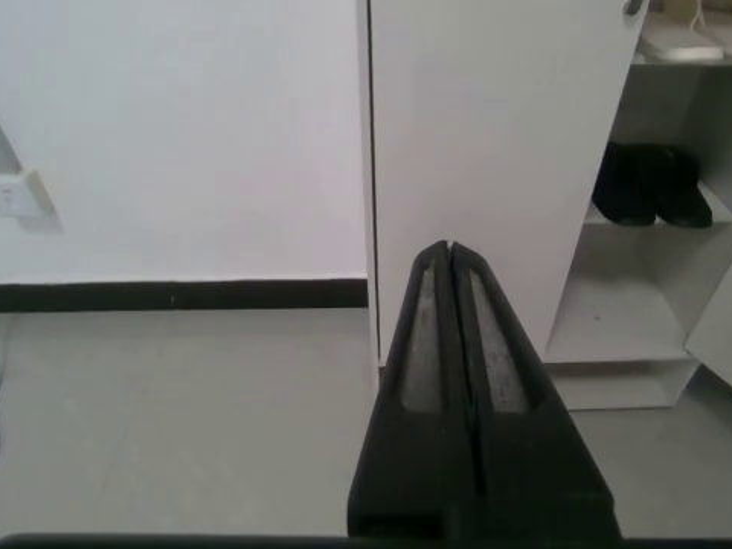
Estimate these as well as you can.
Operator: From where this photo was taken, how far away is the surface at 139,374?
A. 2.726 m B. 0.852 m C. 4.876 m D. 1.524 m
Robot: B.
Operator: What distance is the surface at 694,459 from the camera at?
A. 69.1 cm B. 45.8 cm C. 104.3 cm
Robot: A.
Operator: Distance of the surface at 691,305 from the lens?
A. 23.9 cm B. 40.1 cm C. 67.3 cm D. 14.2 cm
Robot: C.
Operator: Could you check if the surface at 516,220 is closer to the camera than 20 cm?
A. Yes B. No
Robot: B.
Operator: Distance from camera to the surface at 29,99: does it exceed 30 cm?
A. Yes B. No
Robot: A.
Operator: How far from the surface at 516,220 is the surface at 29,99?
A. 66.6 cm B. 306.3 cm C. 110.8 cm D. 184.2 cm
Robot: A.
